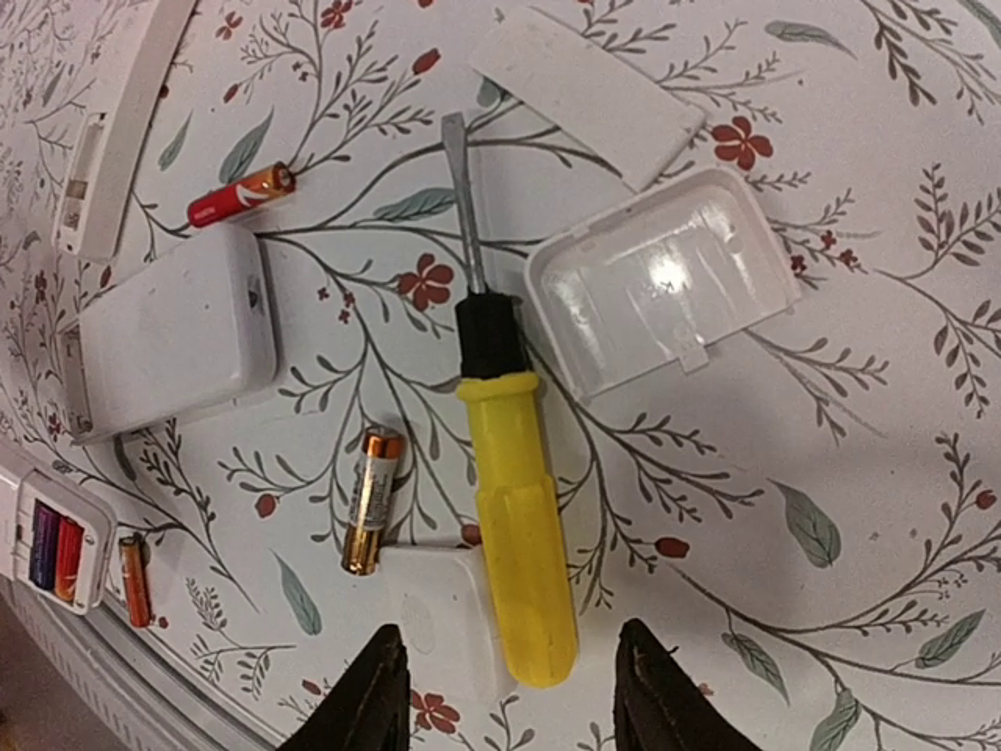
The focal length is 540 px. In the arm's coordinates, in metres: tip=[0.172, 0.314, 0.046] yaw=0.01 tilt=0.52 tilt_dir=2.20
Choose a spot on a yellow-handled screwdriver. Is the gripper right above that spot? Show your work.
Yellow-handled screwdriver: at (516, 499)
Where the gripper would land: (542, 596)
Error right in the picture ≈ -0.005 m
Error up in the picture ≈ 0.023 m
Picture right, in the arm's axes = (cos(yaw), sin(yaw)) = (cos(0.01), sin(0.01)) = (1.000, 0.010)
Picture up, in the arm's axes = (-sin(yaw), cos(yaw)) = (-0.010, 1.000)
Move = error right · picture right + error up · picture up = -0.005 · (1.000, 0.010) + 0.023 · (-0.010, 1.000) = (-0.005, 0.023) m
New position = tip + move = (0.172, 0.314) + (-0.005, 0.023) = (0.167, 0.337) m
Distance to move = √((-0.005)² + 0.023²) = 0.024 m
Lined up (within 0.02 m)? 0.024 ≥ 0.02, so no
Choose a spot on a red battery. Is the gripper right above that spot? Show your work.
Red battery: at (269, 183)
Where the gripper would land: (542, 596)
Error right in the picture ≈ -0.081 m
Error up in the picture ≈ 0.110 m
Picture right, in the arm's axes = (cos(yaw), sin(yaw)) = (cos(0.01), sin(0.01)) = (1.000, 0.010)
Picture up, in the arm's axes = (-sin(yaw), cos(yaw)) = (-0.010, 1.000)
Move = error right · picture right + error up · picture up = -0.081 · (1.000, 0.010) + 0.110 · (-0.010, 1.000) = (-0.082, 0.109) m
New position = tip + move = (0.172, 0.314) + (-0.082, 0.109) = (0.090, 0.423) m
Distance to move = √((-0.082)² + 0.109²) = 0.136 m
Lined up (within 0.02 m)? 0.136 ≥ 0.02, so no
